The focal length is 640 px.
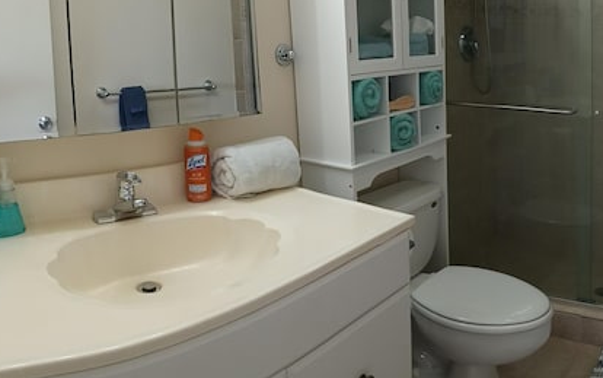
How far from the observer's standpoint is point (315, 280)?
3.98 feet

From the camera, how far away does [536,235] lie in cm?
301

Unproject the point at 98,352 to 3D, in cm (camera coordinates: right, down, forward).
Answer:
(-28, 22, 91)

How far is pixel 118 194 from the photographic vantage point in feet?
5.12

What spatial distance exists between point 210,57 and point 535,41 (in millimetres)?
1750

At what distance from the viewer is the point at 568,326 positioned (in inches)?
99.2

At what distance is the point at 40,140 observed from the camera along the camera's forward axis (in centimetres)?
148

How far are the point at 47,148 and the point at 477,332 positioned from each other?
1240 millimetres

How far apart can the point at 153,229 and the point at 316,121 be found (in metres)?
0.60

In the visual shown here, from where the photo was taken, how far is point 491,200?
3.07 m

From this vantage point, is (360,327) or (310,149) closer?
(360,327)

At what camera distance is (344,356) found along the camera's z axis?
132 cm

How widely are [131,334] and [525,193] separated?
2.47 m

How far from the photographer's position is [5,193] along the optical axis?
1.42 meters

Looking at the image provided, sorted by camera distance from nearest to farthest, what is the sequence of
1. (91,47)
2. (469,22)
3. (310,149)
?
1. (91,47)
2. (310,149)
3. (469,22)

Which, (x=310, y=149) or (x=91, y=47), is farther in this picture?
(x=310, y=149)

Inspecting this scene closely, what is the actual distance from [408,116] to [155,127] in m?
0.82

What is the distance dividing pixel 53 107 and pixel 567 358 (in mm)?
1979

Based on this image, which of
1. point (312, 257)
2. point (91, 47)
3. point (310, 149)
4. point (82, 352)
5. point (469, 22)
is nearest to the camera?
point (82, 352)

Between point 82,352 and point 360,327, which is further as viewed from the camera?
point 360,327

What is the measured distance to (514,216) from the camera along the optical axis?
306 centimetres

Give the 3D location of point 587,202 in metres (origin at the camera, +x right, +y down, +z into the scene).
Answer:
(1.32, 0.06, 2.88)

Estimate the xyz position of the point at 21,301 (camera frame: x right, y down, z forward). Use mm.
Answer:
(-454, 182, 1092)
